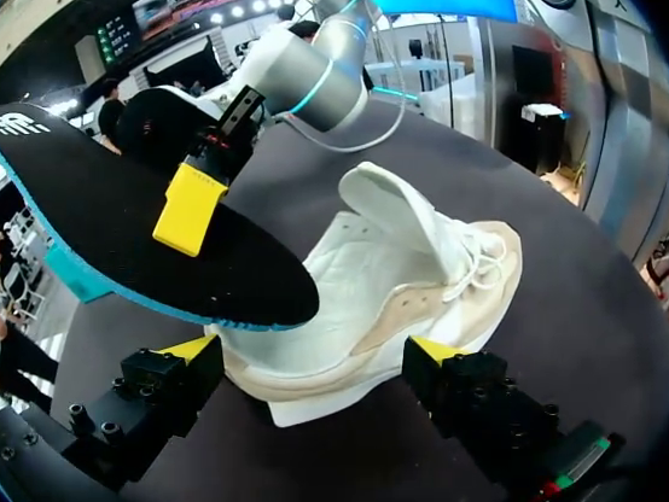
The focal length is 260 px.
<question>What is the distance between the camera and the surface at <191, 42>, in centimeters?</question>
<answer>357.7 cm.</answer>
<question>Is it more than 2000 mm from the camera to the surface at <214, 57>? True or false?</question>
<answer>True.</answer>
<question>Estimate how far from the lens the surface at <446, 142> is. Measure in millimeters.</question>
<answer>489 mm.</answer>
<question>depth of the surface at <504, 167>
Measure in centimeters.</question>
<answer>38.9 cm.</answer>
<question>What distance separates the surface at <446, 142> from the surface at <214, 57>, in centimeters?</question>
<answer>602.2 cm.</answer>
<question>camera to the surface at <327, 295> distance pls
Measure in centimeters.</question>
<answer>19.3 cm.</answer>
